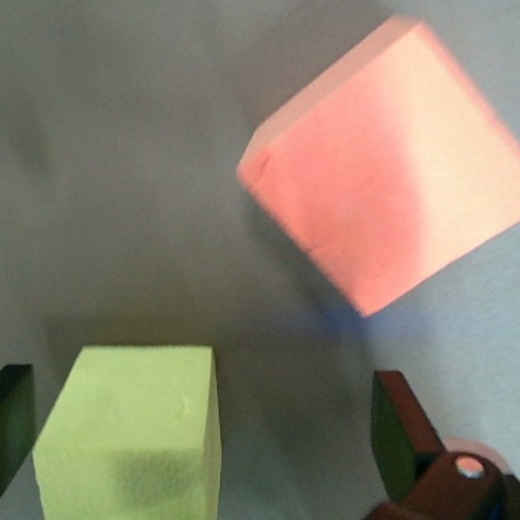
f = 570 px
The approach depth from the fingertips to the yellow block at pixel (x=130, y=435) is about 2.2 cm.
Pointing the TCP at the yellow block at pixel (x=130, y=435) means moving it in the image down.
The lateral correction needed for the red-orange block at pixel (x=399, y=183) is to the right.
